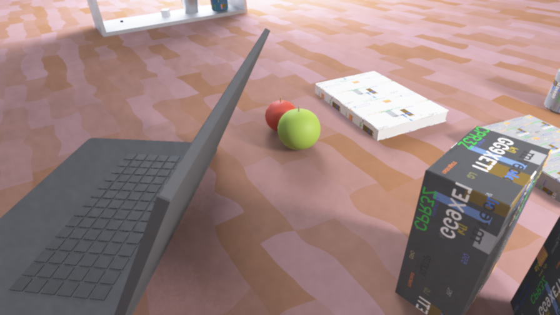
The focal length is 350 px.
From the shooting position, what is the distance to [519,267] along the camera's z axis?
392mm

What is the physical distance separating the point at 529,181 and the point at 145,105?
2.353ft

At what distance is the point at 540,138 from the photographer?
557 millimetres

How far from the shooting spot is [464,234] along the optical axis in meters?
0.278

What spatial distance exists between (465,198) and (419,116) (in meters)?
0.410

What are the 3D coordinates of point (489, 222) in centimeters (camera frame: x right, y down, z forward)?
(15.5, 4.8, 25.8)

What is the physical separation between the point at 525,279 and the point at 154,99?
0.741 m

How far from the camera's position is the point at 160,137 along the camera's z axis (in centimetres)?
65.5

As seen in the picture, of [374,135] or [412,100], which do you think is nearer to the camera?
[374,135]

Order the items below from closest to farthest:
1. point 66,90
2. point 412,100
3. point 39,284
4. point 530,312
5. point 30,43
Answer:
1. point 530,312
2. point 39,284
3. point 412,100
4. point 66,90
5. point 30,43

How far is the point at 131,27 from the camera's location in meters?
1.299

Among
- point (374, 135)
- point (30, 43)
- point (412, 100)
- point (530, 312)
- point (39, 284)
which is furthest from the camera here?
point (30, 43)

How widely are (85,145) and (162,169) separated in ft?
0.579

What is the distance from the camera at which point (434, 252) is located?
0.309m

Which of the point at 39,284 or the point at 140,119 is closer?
the point at 39,284

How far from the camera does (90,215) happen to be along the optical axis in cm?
46.6

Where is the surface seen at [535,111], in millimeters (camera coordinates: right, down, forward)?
(505, -91, 689)

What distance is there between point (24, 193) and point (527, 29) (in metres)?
1.438

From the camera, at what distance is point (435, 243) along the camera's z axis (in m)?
0.303

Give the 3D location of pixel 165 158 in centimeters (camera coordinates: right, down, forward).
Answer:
(-18.9, 0.2, 57.4)

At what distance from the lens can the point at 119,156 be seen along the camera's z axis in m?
0.585

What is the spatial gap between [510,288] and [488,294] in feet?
0.091
